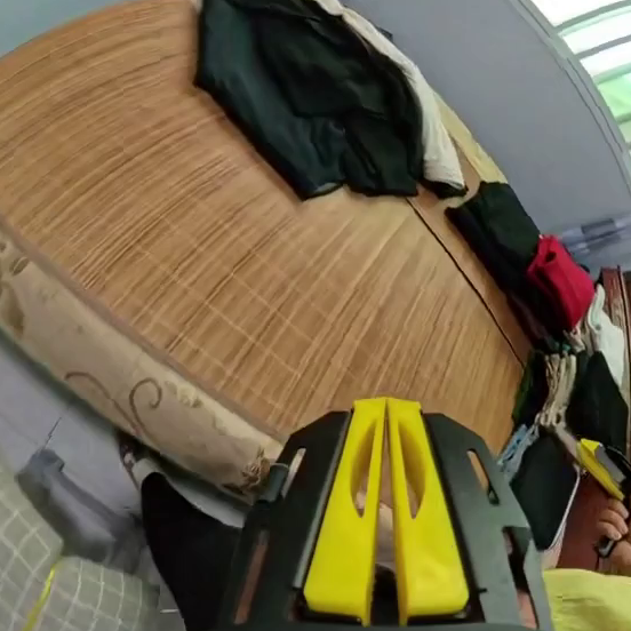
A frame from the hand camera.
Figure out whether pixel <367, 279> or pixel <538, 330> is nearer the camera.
pixel <367, 279>
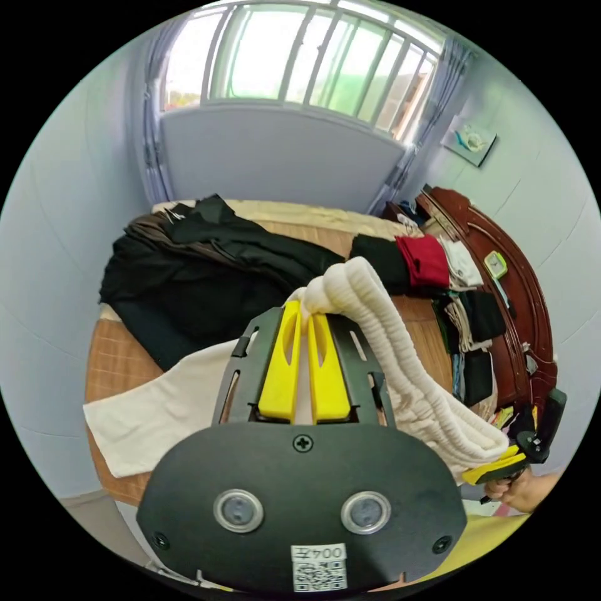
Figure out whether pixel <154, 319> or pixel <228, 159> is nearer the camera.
pixel <154, 319>
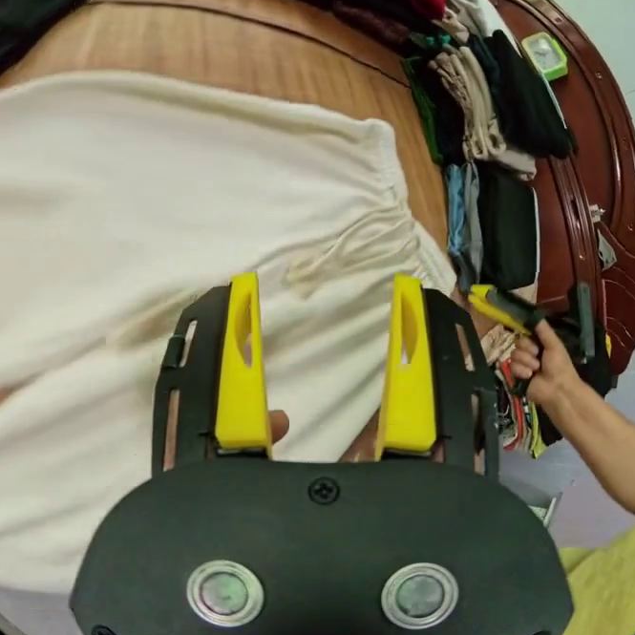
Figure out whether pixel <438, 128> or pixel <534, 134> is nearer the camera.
pixel <534, 134>
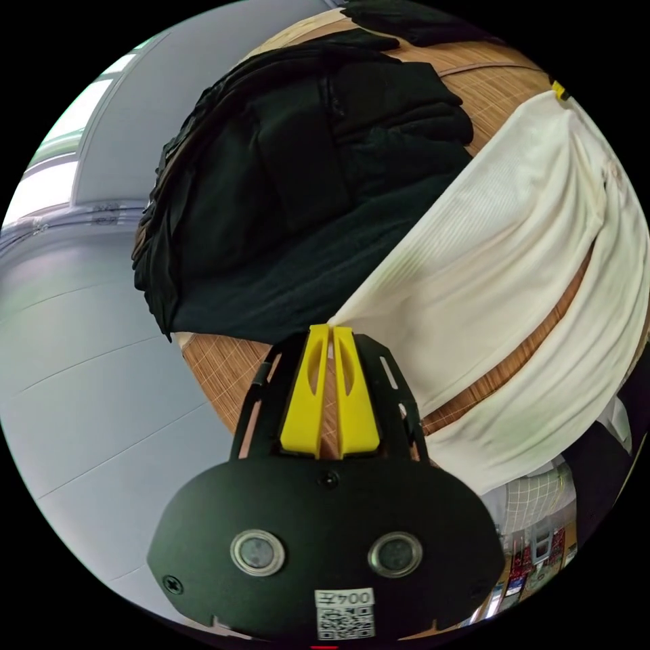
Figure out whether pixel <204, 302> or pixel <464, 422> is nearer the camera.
pixel <464, 422>
